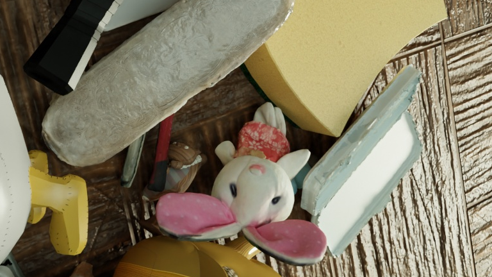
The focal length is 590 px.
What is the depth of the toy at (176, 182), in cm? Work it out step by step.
Endpoints: (191, 146), (143, 228)
Real size ≈ 9.9 cm
Size in the image = √((191 − 143)² + (228 − 146)²) = 95 px
Depth = focal length × real size ÷ size in the image = 590 × 9.9 ÷ 95 = 61.5 cm
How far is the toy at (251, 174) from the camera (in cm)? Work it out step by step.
Endpoints: (161, 231), (323, 232)
Real size ≈ 16.5 cm
Size in the image = √((323 − 161)² + (232 − 231)²) = 162 px
Depth = focal length × real size ÷ size in the image = 590 × 16.5 ÷ 162 = 60.1 cm
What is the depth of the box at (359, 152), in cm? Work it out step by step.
Endpoints: (421, 74), (300, 206)
Real size ≈ 21.8 cm
Size in the image = √((421 − 300)² + (206 − 74)²) = 179 px
Depth = focal length × real size ÷ size in the image = 590 × 21.8 ÷ 179 = 71.9 cm
